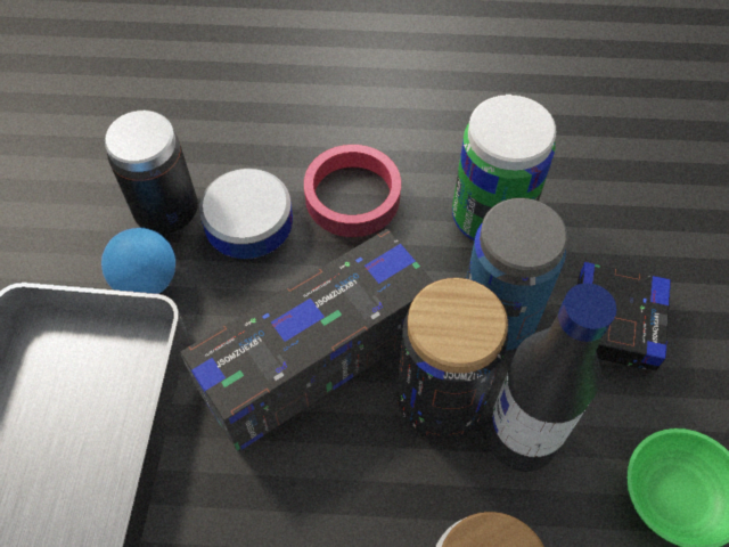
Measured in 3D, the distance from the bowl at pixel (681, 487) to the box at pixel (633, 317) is 14.4 centimeters.
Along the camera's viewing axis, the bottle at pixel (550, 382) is 51.4 centimeters out.
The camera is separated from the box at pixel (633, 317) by 68.6 centimeters.
